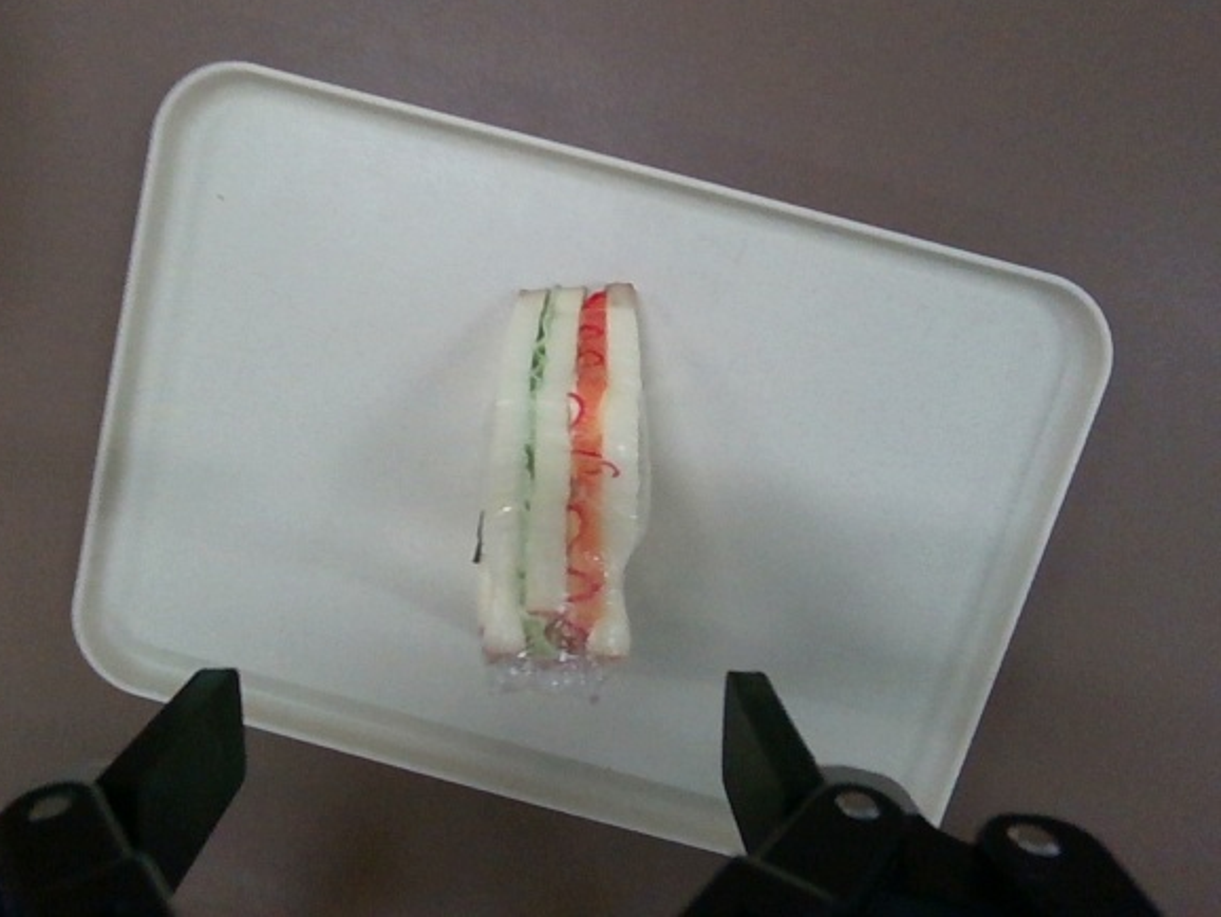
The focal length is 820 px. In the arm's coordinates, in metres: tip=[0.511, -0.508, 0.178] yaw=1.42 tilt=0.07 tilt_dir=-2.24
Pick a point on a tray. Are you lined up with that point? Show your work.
Tray: at (292, 347)
Going straight down, the gripper lands at: (529, 541)
Offset right in the image ≈ -0.100 m
Offset up in the image ≈ 0.061 m
Image right, in the arm's axes = (cos(yaw), sin(yaw)) = (cos(1.42), sin(1.42)) = (0.150, 0.989)
Image up, in the arm's axes = (-sin(yaw), cos(yaw)) = (-0.989, 0.150)
Move = offset right × image right + offset up × image up = -0.100 × (0.150, 0.989) + 0.061 × (-0.989, 0.150) = (-0.075, -0.090) m
Goal = tip + move = (0.511, -0.508) + (-0.075, -0.090) = (0.436, -0.598) m
Length of the move = √((-0.075)² + (-0.090)²) = 0.117 m
Lined up (within 0.02 m)? 0.117 ≥ 0.02, so no
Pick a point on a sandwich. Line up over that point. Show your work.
Sandwich: at (560, 503)
Going straight down, the gripper lands at: (529, 541)
Offset right in the image ≈ 0.010 m
Offset up in the image ≈ 0.012 m
Image right, in the arm's axes = (cos(yaw), sin(yaw)) = (cos(1.42), sin(1.42)) = (0.150, 0.989)
Image up, in the arm's axes = (-sin(yaw), cos(yaw)) = (-0.989, 0.150)
Move = offset right × image right + offset up × image up = 0.010 × (0.150, 0.989) + 0.012 × (-0.989, 0.150) = (-0.010, 0.012) m
Goal = tip + move = (0.511, -0.508) + (-0.010, 0.012) = (0.501, -0.496) m
Length of the move = √((-0.010)² + 0.012²) = 0.016 m
Lined up already (within 0.02 m)? 0.016 < 0.02, so yes
